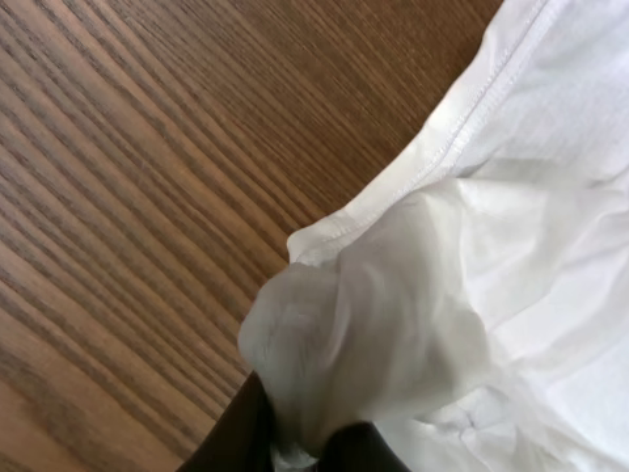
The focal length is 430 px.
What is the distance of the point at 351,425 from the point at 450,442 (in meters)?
0.137

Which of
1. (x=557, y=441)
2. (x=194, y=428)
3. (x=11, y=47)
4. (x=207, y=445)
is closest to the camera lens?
(x=207, y=445)

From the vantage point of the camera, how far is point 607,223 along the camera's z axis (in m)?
0.180

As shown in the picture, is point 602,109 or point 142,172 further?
point 602,109

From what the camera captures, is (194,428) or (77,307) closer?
(77,307)

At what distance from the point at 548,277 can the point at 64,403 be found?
19.8cm

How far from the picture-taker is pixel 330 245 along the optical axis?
0.547 ft

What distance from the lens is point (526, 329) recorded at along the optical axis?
0.588 feet

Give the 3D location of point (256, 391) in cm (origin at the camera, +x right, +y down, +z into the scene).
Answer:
(-1.1, 2.9, 7.9)

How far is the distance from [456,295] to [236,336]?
0.289 feet

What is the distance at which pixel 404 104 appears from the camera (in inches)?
6.62

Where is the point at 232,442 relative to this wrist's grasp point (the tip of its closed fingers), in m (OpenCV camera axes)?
(-0.008, -0.004, -0.033)

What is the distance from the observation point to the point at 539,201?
171mm

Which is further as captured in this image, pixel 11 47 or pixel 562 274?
pixel 562 274

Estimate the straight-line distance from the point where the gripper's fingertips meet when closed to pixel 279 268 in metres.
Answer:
0.077

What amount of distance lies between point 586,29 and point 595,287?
0.105m

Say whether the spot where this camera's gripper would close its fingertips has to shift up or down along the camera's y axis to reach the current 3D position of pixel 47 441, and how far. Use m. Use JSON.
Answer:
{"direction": "down", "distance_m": 0.045}

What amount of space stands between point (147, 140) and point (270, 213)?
5.1cm

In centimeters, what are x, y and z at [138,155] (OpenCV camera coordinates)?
(-6.2, -2.8, 14.6)

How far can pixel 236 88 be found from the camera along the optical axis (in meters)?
0.150

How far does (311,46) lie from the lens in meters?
0.154

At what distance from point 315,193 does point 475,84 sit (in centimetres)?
7.5

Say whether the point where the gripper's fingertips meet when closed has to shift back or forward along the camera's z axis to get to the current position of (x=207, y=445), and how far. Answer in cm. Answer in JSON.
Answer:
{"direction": "back", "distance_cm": 3.4}

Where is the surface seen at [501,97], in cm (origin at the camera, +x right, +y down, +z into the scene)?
(7.2, -5.4, 16.7)

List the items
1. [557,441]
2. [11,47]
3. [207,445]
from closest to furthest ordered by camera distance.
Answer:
[207,445] → [11,47] → [557,441]

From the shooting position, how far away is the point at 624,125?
17.8cm

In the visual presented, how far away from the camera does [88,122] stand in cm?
14.0
